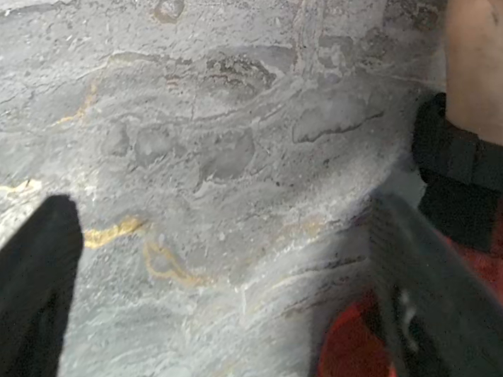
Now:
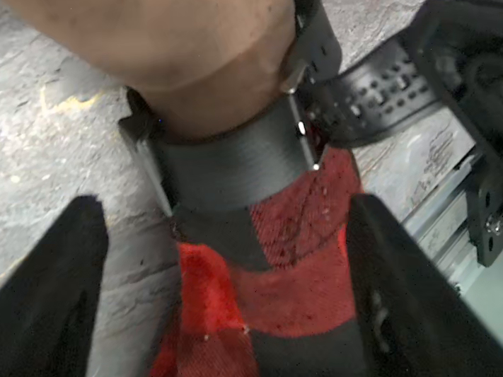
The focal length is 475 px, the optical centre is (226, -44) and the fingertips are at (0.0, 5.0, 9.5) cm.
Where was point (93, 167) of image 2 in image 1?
[314, 183]
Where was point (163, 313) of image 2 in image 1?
[348, 293]
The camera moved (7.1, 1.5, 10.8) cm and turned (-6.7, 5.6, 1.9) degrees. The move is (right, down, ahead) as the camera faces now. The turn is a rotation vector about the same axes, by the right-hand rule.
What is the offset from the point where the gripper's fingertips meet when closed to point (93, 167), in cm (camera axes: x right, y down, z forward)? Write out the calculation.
In image 1: (314, 183)
Lens distortion: small
With the camera's turn undone = (314, 183) rotated by (6.7, -5.6, -1.9) degrees = (270, 114)
Disparity in x = 270 - 93 = 177 px
Pixels from centre = 270 - 226 = 44 px
Depth = (focal length * move right - pixels from centre * move ahead) / disparity = (475 * 7.1 - 44 * 10.8) / 177 = (3372.5 - 475.2) / 177 = 2897.3 / 177 = 16.4 cm
Right of the camera: about -4.6 cm
Down from the camera: about 6.9 cm
Offset = (right, down, depth) - fingertips = (-4.6, 6.9, 16.4) - (0.0, 5.0, 9.5) = (-4.6, 1.9, 6.9) cm
Between the fingers? no
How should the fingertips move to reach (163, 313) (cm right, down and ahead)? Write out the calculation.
In image 1: (348, 293)
Lens distortion: small
With the camera's turn undone = (348, 293) rotated by (6.7, -5.6, -1.9) degrees = (302, 207)
Disparity in x = 302 - 163 = 139 px
Pixels from centre = 302 - 226 = 76 px
Depth = (focal length * move right - pixels from centre * move ahead) / disparity = (475 * 7.1 - 76 * 10.8) / 139 = (3372.5 - 820.8) / 139 = 2551.7 / 139 = 18.4 cm
Right of the camera: about -2.4 cm
Down from the camera: about 13.0 cm
Offset = (right, down, depth) - fingertips = (-2.4, 13.0, 18.4) - (0.0, 5.0, 9.5) = (-2.4, 8.0, 8.9) cm
Between the fingers? no
